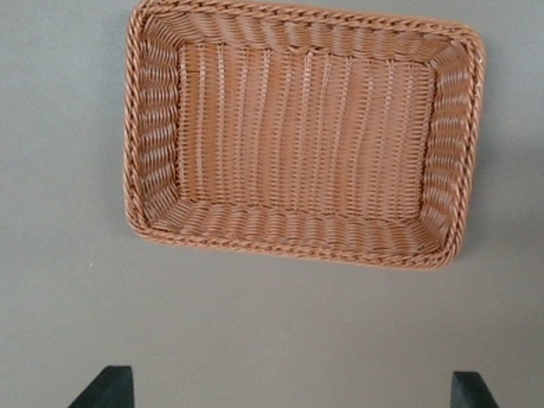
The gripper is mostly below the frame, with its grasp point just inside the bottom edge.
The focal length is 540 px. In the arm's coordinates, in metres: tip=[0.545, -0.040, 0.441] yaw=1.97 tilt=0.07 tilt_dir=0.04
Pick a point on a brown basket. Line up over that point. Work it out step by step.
Brown basket: at (292, 128)
Where the gripper would land: (327, 193)
Error right in the picture ~ -0.036 m
Error up in the picture ~ 0.071 m
Picture right, in the arm's axes = (cos(yaw), sin(yaw)) = (cos(1.97), sin(1.97)) = (-0.389, 0.921)
Picture up, in the arm's axes = (-sin(yaw), cos(yaw)) = (-0.921, -0.389)
Move = error right * picture right + error up * picture up = -0.036 * (-0.389, 0.921) + 0.071 * (-0.921, -0.389) = (-0.051, -0.061) m
Target = tip + move = (0.545, -0.040) + (-0.051, -0.061) = (0.494, -0.101) m
Distance to move = sqrt((-0.051)**2 + (-0.061)**2) = 0.080 m
Lined up to begin with (within 0.02 m)? 0.080 >= 0.02, so no
